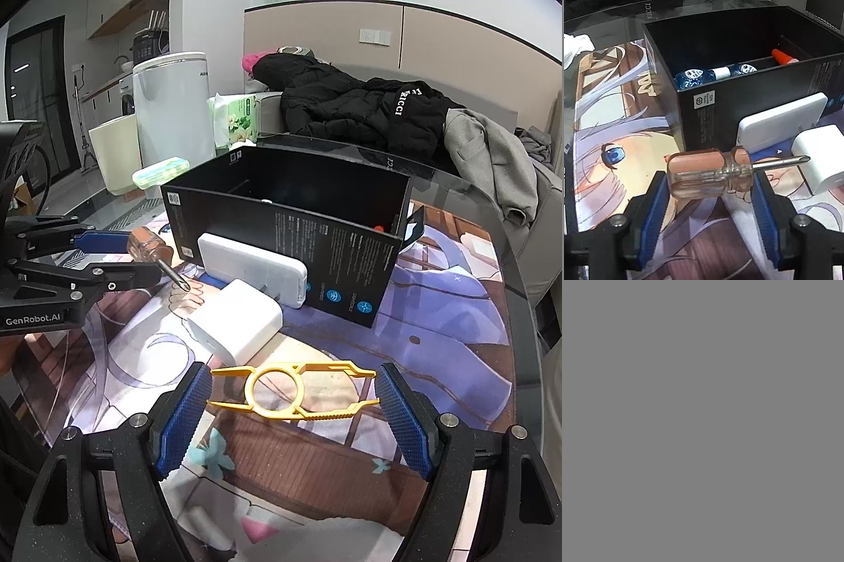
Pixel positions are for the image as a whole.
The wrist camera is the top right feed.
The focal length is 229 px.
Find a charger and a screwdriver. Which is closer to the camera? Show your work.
Charger: pixel (826, 164), depth ~ 14.0 cm
Screwdriver: pixel (713, 173), depth ~ 11.3 cm
Comparison: 11.3 < 14.0
Closer to the camera: screwdriver
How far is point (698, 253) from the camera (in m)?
0.124
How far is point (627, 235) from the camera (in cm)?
7.0
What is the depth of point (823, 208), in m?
0.143
